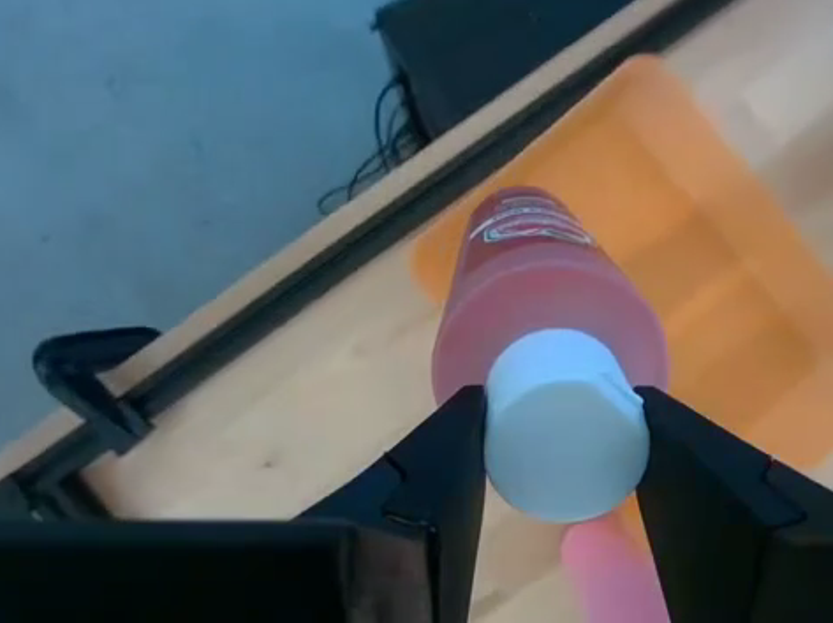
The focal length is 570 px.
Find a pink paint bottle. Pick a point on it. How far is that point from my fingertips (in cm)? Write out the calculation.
Where the fingertips would meet: pixel (556, 411), depth ≈ 11.0 cm
Pink paint bottle: pixel (552, 331), depth ≈ 10.7 cm
Forward = object depth − fingertip depth = 10.7 − 11.0 = -0.3 cm
Right of the fingertips ≈ -0.1 cm
Down from the fingertips ≈ -1.5 cm
Total distance = √(forward² + right² + down²) = √((-0.3)² + (-0.1)² + (-1.5)²) = 1.5 cm
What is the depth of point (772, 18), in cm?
39.0
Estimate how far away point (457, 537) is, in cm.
7.4
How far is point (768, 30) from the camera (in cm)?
39.0
